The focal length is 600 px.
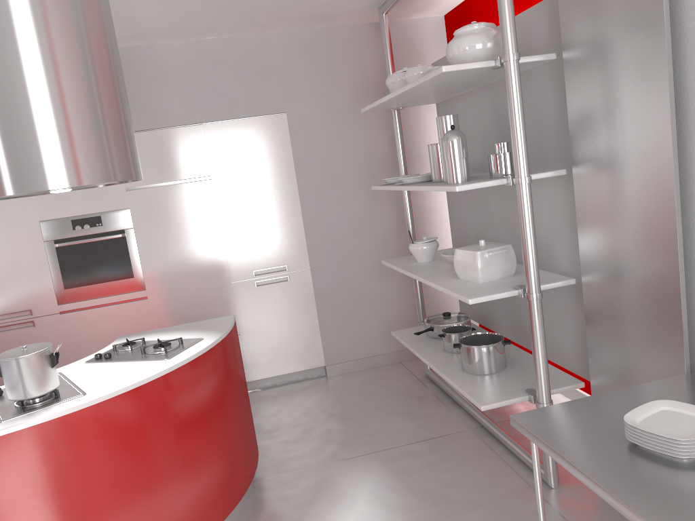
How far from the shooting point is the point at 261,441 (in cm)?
370

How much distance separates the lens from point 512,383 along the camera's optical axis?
2987mm

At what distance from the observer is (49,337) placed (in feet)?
13.9

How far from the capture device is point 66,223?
416 centimetres

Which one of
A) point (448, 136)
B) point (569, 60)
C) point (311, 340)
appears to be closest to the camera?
point (569, 60)

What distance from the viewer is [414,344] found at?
3.84 m

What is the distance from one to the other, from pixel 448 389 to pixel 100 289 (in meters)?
2.52

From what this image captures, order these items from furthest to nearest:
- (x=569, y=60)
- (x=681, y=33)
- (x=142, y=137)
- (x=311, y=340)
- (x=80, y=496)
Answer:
(x=311, y=340) → (x=142, y=137) → (x=569, y=60) → (x=80, y=496) → (x=681, y=33)

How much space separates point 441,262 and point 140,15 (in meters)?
2.28

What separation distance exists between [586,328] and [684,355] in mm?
598

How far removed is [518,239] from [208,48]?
8.25ft

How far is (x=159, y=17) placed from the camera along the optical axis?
3.54 metres

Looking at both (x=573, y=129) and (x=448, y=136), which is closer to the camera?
(x=573, y=129)

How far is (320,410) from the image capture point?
160 inches

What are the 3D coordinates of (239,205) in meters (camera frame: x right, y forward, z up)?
(-0.79, 4.40, 0.40)

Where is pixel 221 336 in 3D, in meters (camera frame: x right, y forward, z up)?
(-0.60, 2.87, -0.36)

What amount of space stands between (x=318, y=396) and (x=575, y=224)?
2278 millimetres

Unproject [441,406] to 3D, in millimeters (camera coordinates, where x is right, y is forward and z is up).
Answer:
(600, 3841, -933)

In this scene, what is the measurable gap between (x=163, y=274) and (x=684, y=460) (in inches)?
140

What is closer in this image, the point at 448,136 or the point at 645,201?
the point at 645,201

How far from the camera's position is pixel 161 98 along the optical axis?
4.20 metres

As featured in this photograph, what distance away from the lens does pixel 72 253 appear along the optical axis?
4.20m

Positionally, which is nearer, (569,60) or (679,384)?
(679,384)
